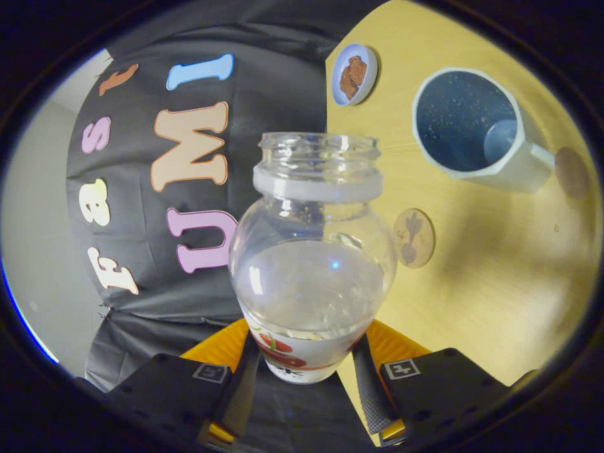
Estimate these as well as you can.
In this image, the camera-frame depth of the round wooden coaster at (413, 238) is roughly 23.6 cm.
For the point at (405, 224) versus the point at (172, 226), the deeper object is the point at (172, 226).
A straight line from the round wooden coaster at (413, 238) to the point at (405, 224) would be 2.9 cm long.
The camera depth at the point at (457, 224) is 16.4 cm.
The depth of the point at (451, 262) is 17.0 cm.
